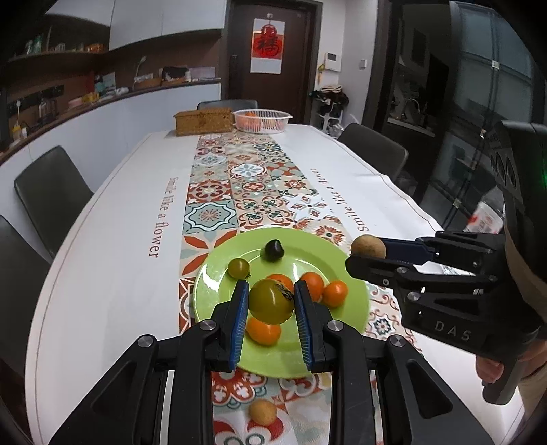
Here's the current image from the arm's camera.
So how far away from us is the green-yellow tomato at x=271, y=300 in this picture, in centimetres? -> 11.0 cm
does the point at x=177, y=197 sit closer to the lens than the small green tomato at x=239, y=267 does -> no
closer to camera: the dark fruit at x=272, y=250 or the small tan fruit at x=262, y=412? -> the small tan fruit
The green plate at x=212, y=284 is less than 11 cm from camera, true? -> no
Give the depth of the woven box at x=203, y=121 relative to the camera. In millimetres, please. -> 771 mm
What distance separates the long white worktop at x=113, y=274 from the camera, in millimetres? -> 254 mm
